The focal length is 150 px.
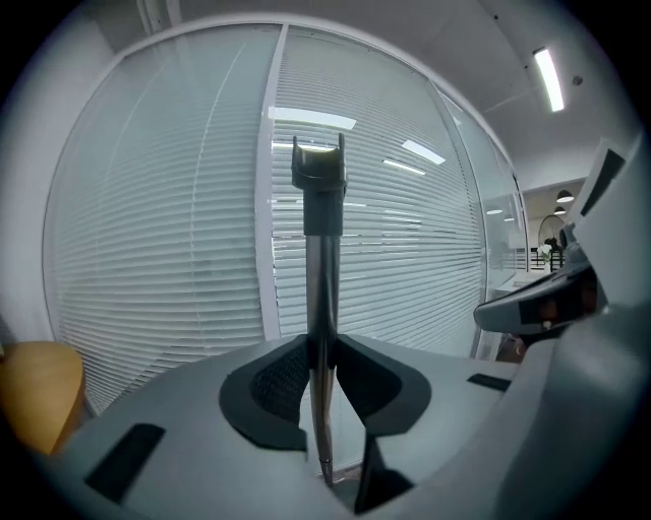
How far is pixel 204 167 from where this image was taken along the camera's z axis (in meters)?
0.24

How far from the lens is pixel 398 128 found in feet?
1.30

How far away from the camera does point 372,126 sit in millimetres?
366

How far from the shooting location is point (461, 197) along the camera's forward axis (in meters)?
0.49

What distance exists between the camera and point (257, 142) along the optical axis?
0.906 ft

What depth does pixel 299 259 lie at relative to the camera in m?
0.31

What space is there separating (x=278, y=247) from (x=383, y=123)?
50.8cm

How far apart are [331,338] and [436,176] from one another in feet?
2.09

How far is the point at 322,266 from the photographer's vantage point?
0.272 feet

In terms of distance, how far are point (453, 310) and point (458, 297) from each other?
0.184 feet

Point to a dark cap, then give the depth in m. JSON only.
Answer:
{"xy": [318, 172], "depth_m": 0.072}

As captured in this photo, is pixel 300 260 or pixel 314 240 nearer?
pixel 314 240

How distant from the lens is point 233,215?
0.27 m

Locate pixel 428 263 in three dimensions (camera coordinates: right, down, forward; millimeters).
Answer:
(319, 13, 423)

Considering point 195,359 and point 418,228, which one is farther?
point 418,228

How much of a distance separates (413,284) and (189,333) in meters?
0.56

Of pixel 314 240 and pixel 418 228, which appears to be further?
pixel 418 228

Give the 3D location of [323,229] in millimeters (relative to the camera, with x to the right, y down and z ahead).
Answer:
(-1, -16, 79)
